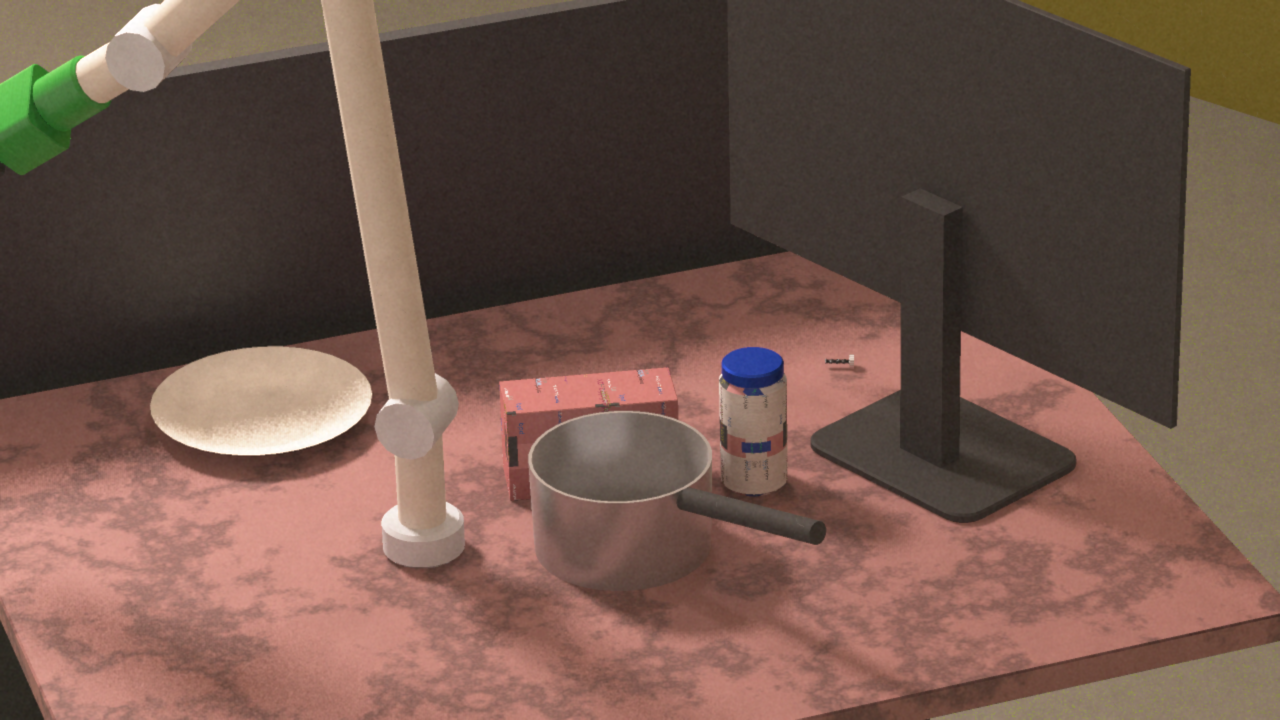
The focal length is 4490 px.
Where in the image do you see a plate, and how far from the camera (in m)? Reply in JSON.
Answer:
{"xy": [261, 400], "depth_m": 4.434}

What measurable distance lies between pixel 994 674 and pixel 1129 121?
0.503 m

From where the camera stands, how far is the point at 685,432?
419.0 cm

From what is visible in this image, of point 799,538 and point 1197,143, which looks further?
point 1197,143

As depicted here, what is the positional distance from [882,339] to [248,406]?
0.641 meters

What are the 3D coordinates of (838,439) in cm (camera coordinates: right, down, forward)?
(19.1, 7.7, 432.8)

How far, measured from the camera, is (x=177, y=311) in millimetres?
4516

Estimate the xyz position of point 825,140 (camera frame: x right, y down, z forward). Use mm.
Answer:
(177, -209, 4276)

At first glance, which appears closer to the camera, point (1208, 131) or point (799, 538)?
point (799, 538)

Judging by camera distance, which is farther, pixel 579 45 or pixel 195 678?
pixel 579 45

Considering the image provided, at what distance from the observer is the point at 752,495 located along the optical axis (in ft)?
13.954

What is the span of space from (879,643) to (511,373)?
0.618 meters

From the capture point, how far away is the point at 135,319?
450.4 centimetres

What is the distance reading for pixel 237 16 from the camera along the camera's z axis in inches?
286.55

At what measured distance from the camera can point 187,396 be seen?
14.533 feet

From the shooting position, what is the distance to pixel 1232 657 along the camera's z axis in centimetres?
553.1

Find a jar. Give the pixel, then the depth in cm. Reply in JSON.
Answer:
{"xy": [753, 421], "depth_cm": 421.0}

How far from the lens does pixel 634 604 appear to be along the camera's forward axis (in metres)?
4.092

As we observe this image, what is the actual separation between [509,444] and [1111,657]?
616 millimetres
